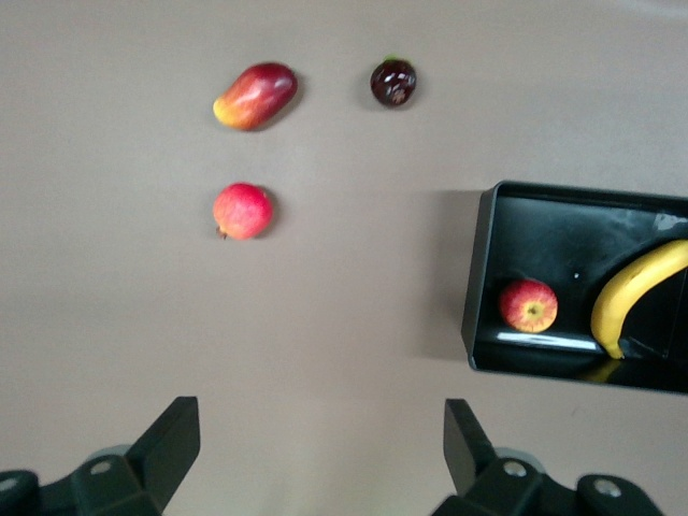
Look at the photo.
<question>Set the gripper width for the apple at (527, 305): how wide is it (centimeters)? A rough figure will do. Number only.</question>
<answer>7</answer>
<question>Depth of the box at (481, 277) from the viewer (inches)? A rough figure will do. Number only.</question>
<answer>21</answer>
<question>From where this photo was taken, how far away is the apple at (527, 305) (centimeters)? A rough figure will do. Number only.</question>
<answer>55</answer>
